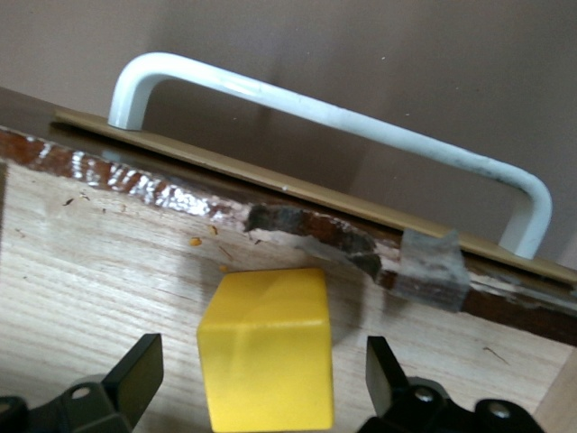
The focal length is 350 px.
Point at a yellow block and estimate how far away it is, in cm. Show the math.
Pixel: (263, 336)
Edge pixels: (200, 353), (330, 348)
Apparent size = sqrt((330 - 200)^2 + (353 - 348)^2) = 130 px
Physical size ≈ 4.9 cm
Depth = focal length * physical size / apparent size = 350 * 4.9 / 130 = 13.2 cm
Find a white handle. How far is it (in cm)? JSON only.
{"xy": [151, 68], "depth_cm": 12.2}
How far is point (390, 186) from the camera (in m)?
0.274
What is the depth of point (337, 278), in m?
0.174
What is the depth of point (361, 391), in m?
0.192
